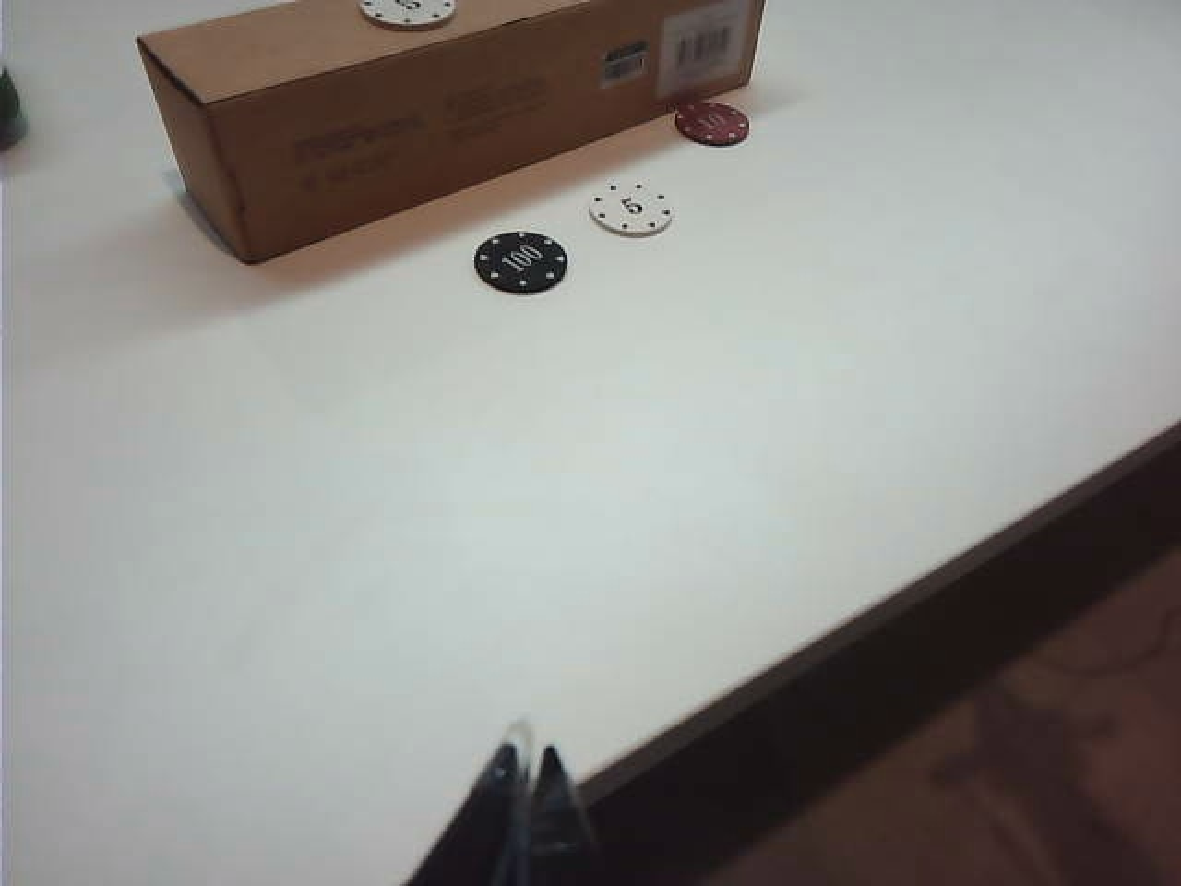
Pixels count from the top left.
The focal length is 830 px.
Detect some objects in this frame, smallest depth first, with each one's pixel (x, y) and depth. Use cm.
1. brown cardboard box: [296, 124], 31.4 cm
2. black poker chip: [510, 263], 34.9 cm
3. dark green object: [11, 119], 37.2 cm
4. white poker chip: [639, 209], 38.2 cm
5. red poker chip: [703, 122], 43.4 cm

